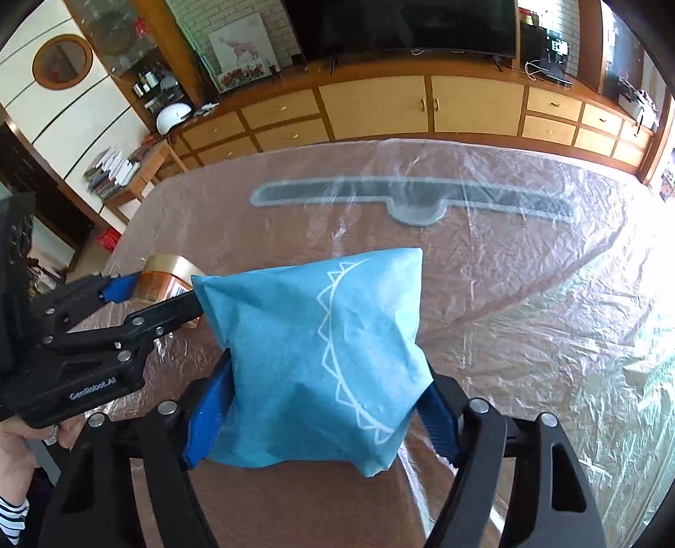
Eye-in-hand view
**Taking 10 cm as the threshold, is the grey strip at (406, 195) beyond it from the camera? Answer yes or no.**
Yes

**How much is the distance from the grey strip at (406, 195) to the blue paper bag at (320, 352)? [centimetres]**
13.5 cm

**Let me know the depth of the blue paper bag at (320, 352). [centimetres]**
8.4 cm

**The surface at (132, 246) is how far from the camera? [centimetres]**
24.0 cm

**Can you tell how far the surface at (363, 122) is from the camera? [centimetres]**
130.5 cm

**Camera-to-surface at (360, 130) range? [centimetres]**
135.3 cm

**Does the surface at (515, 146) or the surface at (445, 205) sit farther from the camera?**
The surface at (515, 146)

